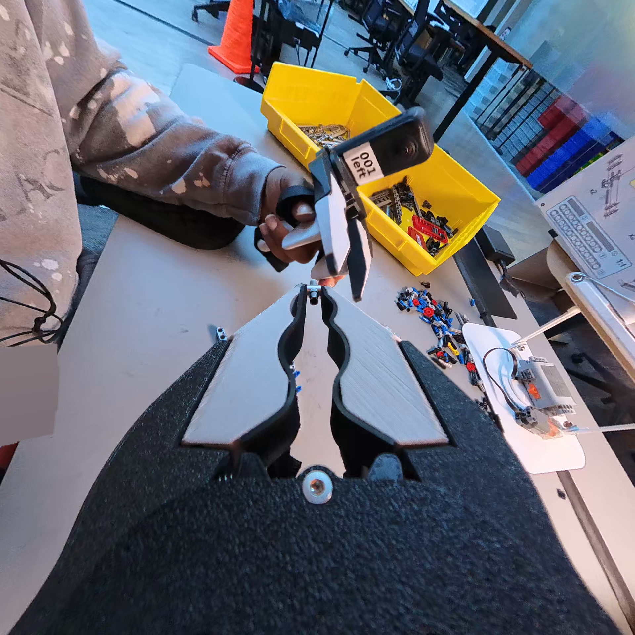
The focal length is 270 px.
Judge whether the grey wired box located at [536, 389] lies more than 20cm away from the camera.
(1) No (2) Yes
2
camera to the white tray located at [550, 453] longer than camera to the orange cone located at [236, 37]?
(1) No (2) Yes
1
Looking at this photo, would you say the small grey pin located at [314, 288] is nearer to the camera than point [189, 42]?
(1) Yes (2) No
1
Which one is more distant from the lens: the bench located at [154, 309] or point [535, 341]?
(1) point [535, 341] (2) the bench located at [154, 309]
1
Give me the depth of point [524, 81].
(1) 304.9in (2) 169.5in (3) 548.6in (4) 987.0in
2
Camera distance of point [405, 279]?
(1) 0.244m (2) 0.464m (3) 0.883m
2
